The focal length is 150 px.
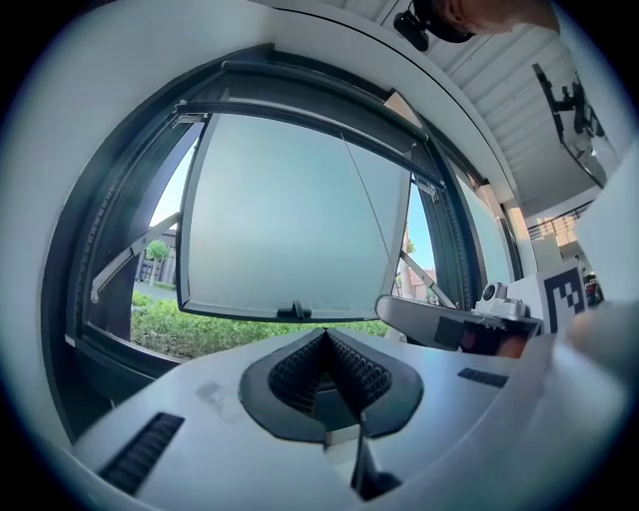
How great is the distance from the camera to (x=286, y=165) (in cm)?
43.6

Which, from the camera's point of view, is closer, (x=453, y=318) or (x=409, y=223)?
(x=453, y=318)

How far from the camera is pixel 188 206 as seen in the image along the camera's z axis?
343 millimetres

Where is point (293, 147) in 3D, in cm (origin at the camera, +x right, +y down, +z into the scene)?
(-10.1, -35.6, 43.2)

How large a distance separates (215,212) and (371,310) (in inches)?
26.74

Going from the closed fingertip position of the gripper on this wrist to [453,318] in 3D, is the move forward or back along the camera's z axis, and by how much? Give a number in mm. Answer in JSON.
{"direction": "back", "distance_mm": 28}

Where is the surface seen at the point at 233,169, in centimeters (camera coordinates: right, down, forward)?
(-27.9, -26.5, 38.9)

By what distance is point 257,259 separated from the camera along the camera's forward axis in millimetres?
452

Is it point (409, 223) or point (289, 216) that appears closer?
point (289, 216)

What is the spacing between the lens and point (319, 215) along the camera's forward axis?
0.49 m

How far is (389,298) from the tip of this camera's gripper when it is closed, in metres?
0.06

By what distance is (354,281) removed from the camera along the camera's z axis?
56.8 centimetres

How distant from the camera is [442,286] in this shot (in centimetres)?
41.1

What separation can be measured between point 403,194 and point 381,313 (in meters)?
0.61

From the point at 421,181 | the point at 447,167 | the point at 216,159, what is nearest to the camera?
the point at 216,159

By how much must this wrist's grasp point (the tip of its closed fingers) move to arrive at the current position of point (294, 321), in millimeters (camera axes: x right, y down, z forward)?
(-111, 180, 383)

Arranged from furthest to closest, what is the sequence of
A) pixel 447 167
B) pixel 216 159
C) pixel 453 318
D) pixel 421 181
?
pixel 421 181
pixel 447 167
pixel 216 159
pixel 453 318

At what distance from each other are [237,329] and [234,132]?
1107 millimetres

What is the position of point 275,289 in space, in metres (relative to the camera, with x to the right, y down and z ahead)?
(-0.161, 0.117, 0.479)

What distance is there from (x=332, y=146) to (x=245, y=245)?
1.485 feet

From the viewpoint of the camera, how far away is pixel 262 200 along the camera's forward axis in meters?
0.43

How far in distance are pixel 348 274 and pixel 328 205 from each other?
0.26 metres

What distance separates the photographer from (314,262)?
51.1 cm

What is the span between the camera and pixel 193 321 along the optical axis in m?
0.77

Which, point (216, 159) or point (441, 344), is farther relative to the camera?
point (216, 159)

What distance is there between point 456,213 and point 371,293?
0.43 m

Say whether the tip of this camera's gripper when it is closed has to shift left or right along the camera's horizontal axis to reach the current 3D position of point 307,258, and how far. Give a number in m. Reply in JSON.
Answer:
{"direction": "left", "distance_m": 0.064}
